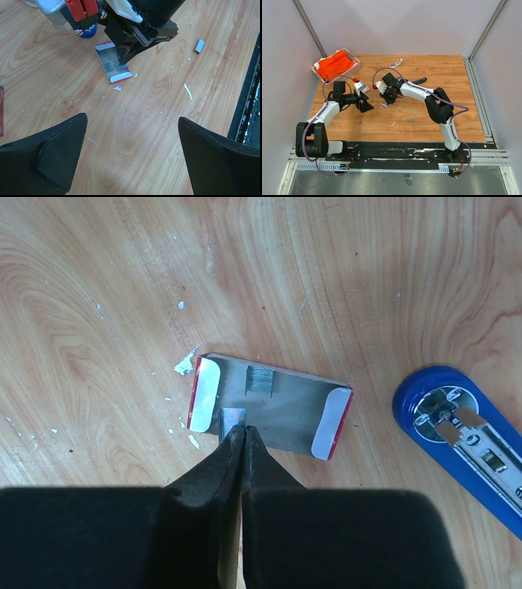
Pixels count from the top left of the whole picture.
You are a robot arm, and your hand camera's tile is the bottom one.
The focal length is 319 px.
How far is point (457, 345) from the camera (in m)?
0.14
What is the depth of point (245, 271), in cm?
13.9
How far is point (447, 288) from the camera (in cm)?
13.4
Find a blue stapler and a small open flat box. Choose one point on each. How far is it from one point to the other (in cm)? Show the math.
Blue stapler: pixel (461, 442), depth ≈ 12.4 cm
Small open flat box: pixel (298, 411), depth ≈ 15.2 cm
Gap across the image ≈ 6.2 cm
Depth gap = 15.2 - 12.4 = 2.8 cm
Straight-line distance = sqrt(gap across the image^2 + depth gap^2) = sqrt(6.2^2 + 2.8^2) = 6.8 cm
